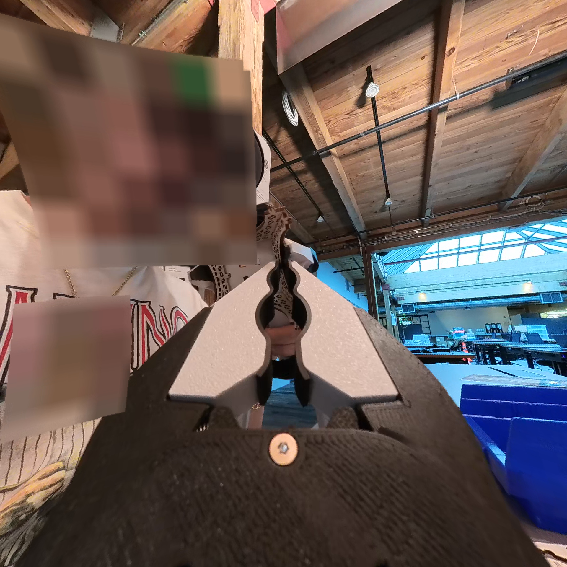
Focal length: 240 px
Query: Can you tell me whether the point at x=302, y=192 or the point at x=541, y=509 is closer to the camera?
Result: point at x=541, y=509
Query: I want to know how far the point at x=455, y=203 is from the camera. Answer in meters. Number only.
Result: 4.67
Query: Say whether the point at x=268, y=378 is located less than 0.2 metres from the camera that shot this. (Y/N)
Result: Y
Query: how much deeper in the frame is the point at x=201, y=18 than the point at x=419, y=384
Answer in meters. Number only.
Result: 1.45
